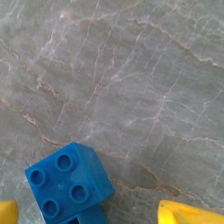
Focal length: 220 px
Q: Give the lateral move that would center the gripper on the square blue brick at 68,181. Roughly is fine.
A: 1 cm left
